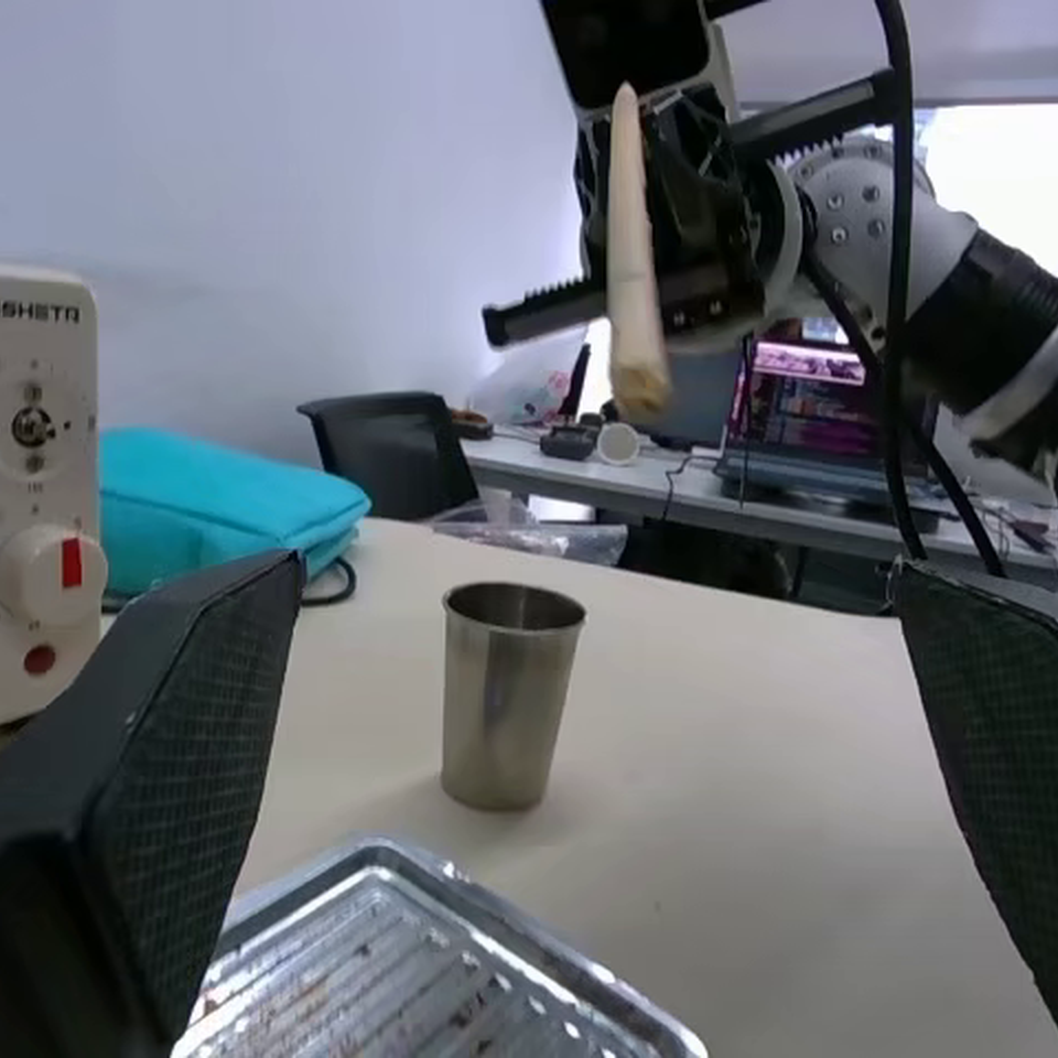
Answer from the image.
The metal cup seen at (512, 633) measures 5.2 centimeters across.
